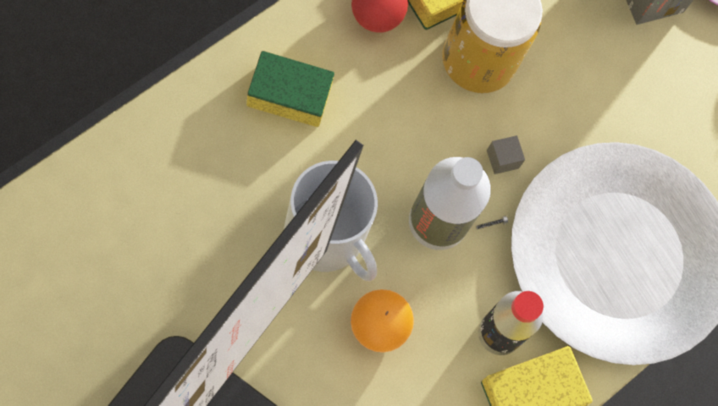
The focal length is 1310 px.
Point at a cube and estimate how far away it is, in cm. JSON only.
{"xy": [505, 155], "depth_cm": 145.6}
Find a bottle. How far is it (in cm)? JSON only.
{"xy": [511, 322], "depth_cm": 131.8}
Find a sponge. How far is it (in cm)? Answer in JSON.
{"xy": [289, 89], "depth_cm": 144.1}
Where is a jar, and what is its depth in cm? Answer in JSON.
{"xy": [490, 42], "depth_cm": 138.8}
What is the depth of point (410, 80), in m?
1.50
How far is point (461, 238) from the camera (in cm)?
142.0
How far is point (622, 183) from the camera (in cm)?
148.7
